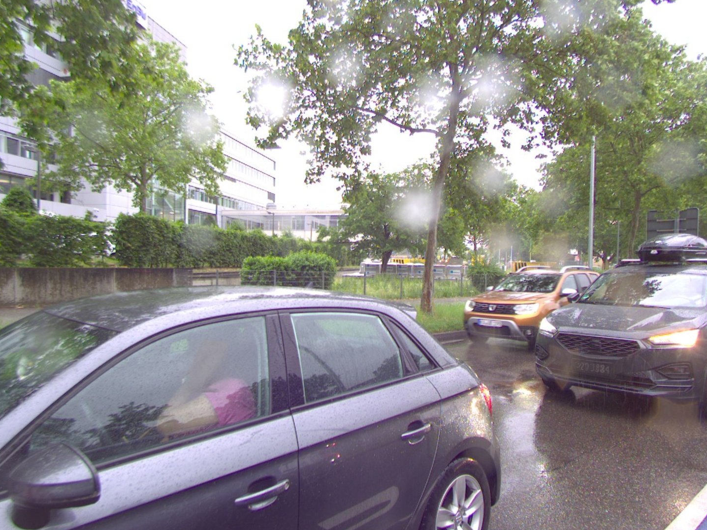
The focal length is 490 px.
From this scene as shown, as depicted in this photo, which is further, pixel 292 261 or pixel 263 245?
pixel 263 245

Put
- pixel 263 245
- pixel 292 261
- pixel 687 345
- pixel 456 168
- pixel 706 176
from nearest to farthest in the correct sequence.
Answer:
pixel 687 345
pixel 456 168
pixel 292 261
pixel 706 176
pixel 263 245

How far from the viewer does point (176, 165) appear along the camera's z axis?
27.3m

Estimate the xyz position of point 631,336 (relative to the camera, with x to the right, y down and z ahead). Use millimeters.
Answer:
(2914, 722, 5234)

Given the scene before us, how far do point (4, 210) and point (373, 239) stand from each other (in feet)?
79.0

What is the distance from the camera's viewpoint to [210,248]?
73.3 feet

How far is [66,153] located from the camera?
28.3m

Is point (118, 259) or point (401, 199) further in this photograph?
point (401, 199)

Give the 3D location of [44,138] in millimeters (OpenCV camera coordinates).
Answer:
(-5468, -2164, 8467)

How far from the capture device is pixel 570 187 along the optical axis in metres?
23.9

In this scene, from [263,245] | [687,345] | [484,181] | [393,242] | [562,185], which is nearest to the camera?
[687,345]

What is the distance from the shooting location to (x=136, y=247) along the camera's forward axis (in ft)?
56.6

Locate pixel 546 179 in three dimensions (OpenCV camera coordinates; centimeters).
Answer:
(946, -406, 2451)

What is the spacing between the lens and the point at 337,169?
14495 mm

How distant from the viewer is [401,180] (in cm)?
3612

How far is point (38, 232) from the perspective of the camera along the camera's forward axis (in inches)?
596

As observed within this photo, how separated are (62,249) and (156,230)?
10.7 ft

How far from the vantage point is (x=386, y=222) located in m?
34.0

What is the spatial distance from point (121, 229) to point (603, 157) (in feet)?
70.7

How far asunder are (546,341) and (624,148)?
65.5 ft

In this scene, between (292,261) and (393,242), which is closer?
(292,261)

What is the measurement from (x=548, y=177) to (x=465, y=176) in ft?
37.4

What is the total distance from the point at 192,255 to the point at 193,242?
718mm
